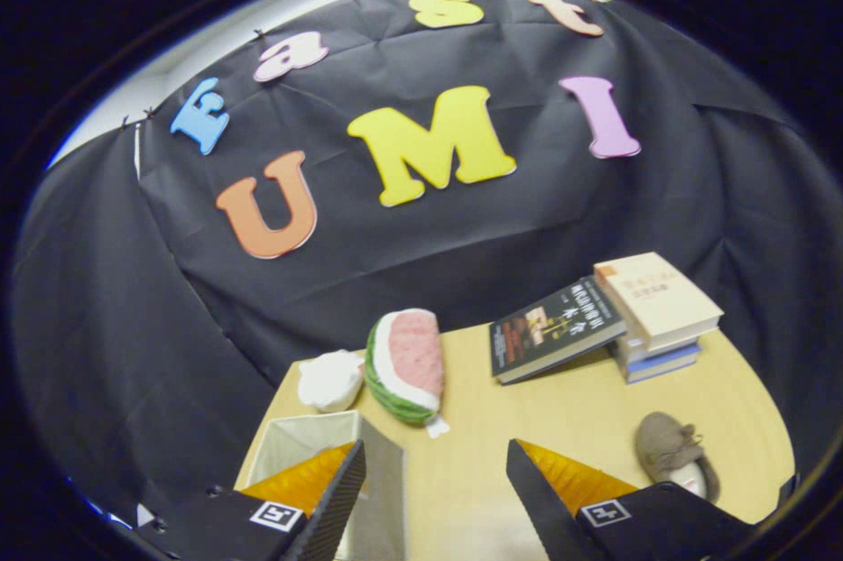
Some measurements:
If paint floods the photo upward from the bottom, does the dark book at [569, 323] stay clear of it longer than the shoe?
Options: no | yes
yes
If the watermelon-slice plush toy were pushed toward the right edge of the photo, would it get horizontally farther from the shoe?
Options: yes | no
no
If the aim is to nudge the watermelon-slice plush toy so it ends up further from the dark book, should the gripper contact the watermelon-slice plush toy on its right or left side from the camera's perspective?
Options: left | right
right
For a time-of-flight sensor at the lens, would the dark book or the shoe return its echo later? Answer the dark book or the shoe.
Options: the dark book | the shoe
the dark book
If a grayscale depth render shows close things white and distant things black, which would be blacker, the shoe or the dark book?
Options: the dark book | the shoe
the dark book
